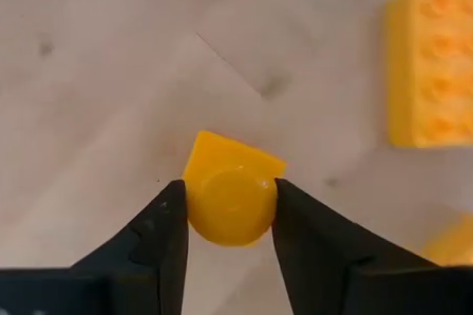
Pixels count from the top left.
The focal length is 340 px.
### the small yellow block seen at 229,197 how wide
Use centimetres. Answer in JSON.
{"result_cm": 2.8}

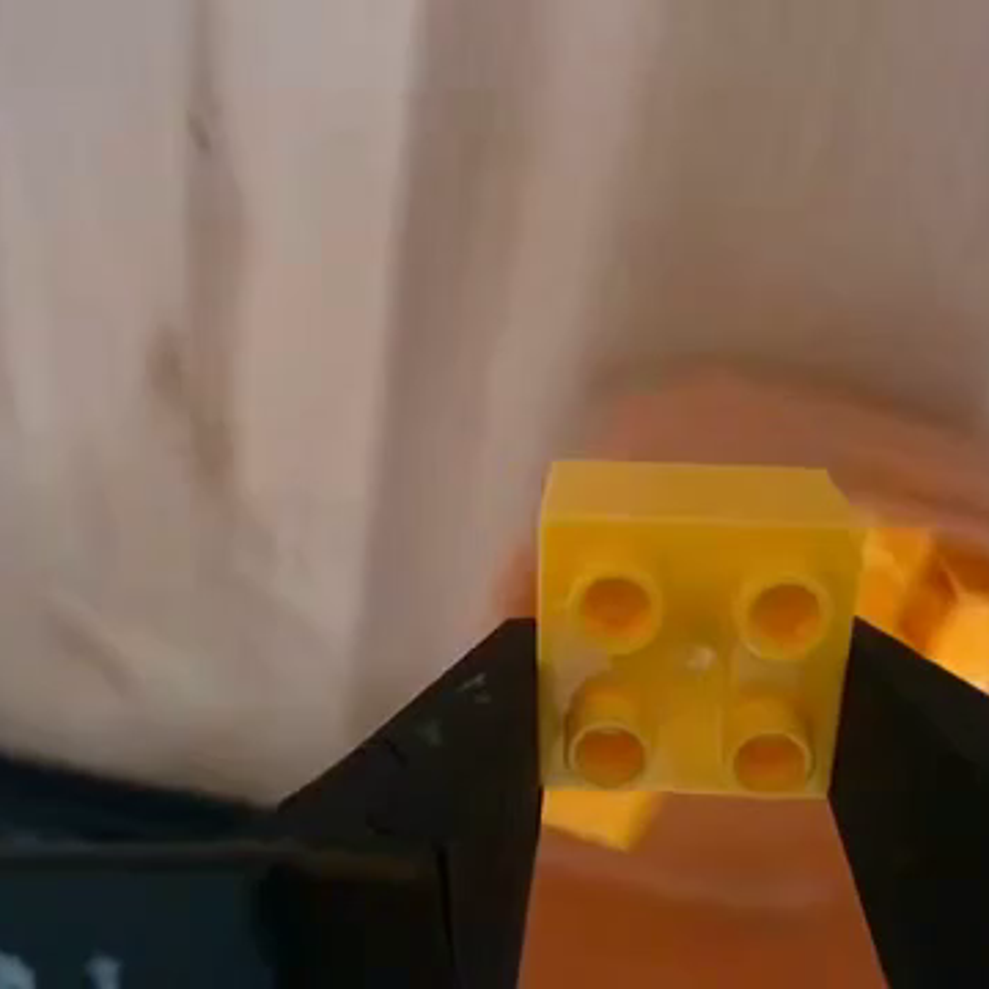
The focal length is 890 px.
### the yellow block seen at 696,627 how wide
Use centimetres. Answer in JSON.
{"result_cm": 3.1}

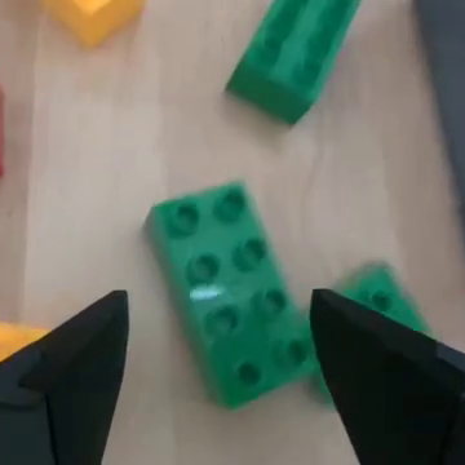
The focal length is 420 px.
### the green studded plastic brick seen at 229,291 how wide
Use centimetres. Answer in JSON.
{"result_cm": 3.3}

